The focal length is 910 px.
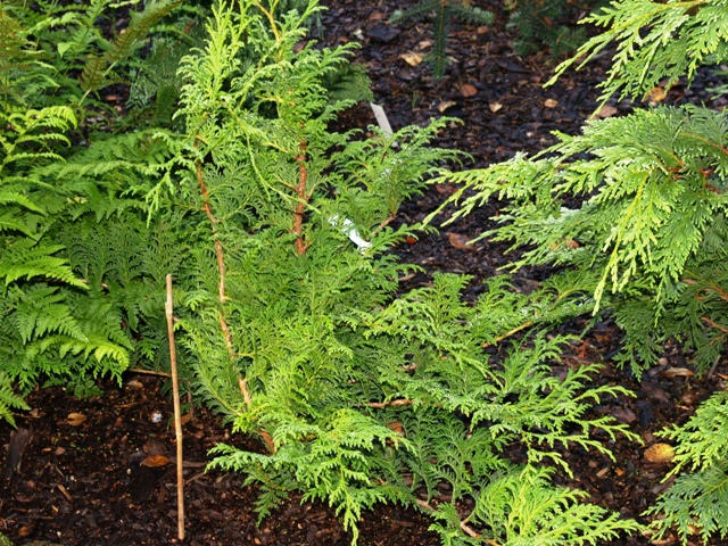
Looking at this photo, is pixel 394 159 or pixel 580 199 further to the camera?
pixel 580 199

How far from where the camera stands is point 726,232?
10.5ft

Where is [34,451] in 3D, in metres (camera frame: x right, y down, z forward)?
(-1.27, 0.69, 3.51)

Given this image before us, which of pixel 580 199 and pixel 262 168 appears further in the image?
pixel 580 199

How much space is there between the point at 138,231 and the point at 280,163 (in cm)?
73

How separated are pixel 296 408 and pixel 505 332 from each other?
87cm

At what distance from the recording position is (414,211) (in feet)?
17.1

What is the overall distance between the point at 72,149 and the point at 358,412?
180 centimetres

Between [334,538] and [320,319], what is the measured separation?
85 cm

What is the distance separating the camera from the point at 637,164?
8.92 feet

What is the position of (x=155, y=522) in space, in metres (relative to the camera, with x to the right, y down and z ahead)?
(-0.75, 0.90, 3.28)

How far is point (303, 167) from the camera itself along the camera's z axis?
324 centimetres

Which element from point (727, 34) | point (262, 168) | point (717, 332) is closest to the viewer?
point (727, 34)

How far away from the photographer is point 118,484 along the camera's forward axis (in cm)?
341

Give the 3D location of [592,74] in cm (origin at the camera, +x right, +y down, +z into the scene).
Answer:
(156, -136, 622)

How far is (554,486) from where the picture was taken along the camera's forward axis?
375 cm

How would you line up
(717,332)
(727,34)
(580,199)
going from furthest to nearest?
(580,199)
(717,332)
(727,34)

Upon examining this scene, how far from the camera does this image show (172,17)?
16.2ft

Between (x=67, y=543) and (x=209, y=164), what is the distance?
1.43 m

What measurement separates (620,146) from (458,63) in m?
3.73

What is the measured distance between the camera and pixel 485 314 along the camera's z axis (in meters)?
3.25

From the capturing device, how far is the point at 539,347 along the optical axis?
10.7ft
